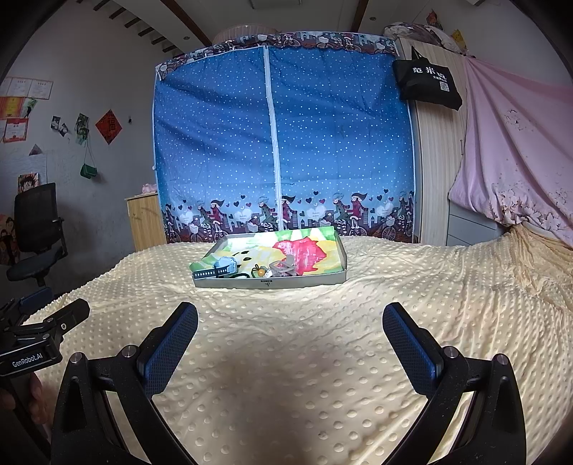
Question: How far does the camera sit from the point at (441,231)?
1) 677 mm 2) 1141 mm
Answer: 2

Question: Work out which of the point at (419,221) and the point at (427,286) is closer to the camera.
1) the point at (419,221) 2) the point at (427,286)
Answer: 2

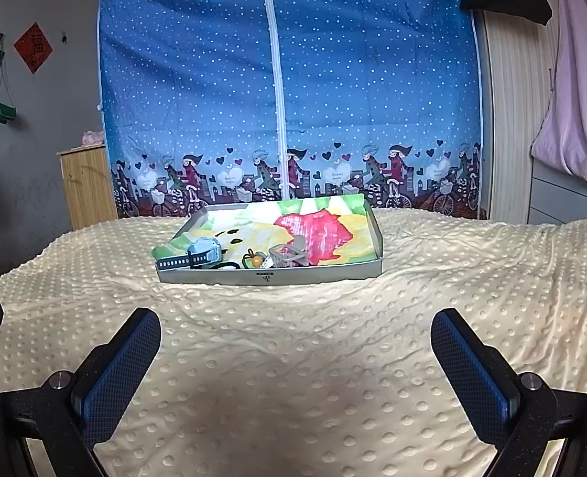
Question: How far does the camera sit from the point at (185,23)?
1) 290 mm 2) 976 mm 3) 532 mm 4) 158 mm
Answer: 2

Question: Work out which of the point at (139,7) and the point at (244,322) is closer to the camera.
1) the point at (139,7) 2) the point at (244,322)
Answer: 2

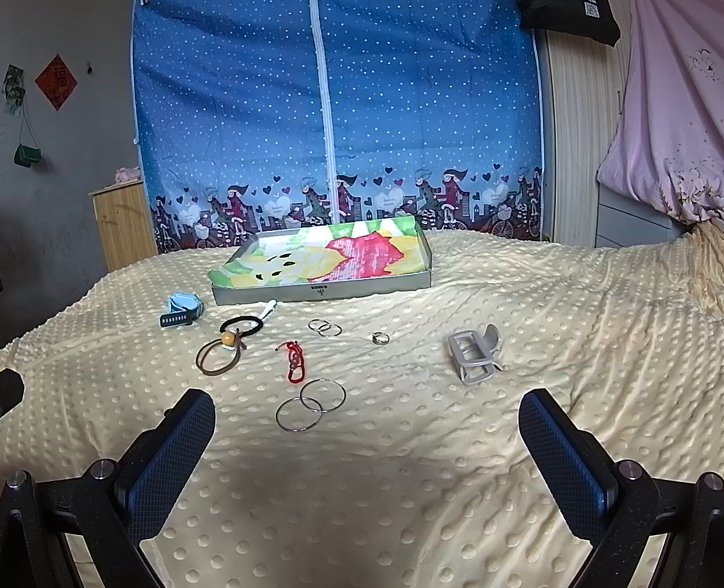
Question: How far does the camera sit from the point at (578,377)?
1) 317 mm 2) 155 mm 3) 75 mm
Answer: 1

Question: Work out which of the point at (234,553) and the point at (268,307) is closer to the camera.
1) the point at (268,307) 2) the point at (234,553)
Answer: 2

